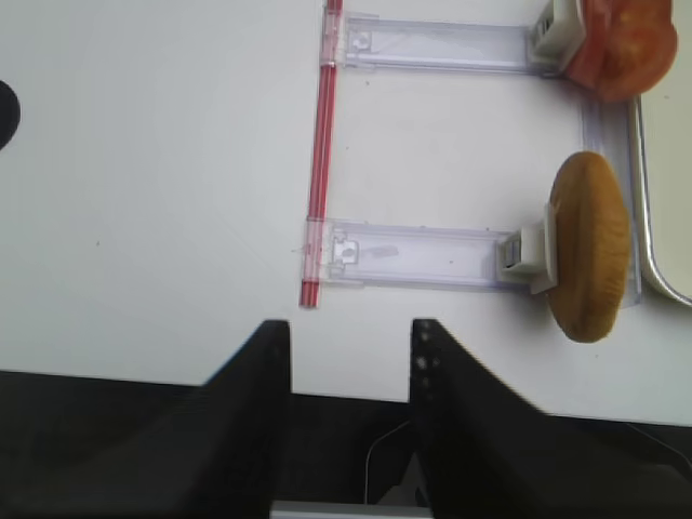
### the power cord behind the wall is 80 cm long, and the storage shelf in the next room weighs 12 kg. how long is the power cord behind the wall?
the power cord is 80 cm long.

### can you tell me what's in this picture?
it's a gripper's view of a pale tabletop with clear plastic strips, a thin rod, and a couple of food-like items near the edge of a tray.

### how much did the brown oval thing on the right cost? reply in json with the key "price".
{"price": "can't tell from the photo"}

### How far is the tomato slices at pixel (625, 49) laterally from where the fingertips are? Answer in a sentence.
The horizontal offset in the image from the tool tip to the tomato slices at pixel (625, 49) is 15.6 cm right.

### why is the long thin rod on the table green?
it's red, not green.

### How far does the arm still need to advance before the fingertips are even with the tomato slices at pixel (625, 49)? Answer in a sentence.
Only counting the approach direction, the tomato slices at pixel (625, 49) are forward of the fingertip plane by 21.1 cm.

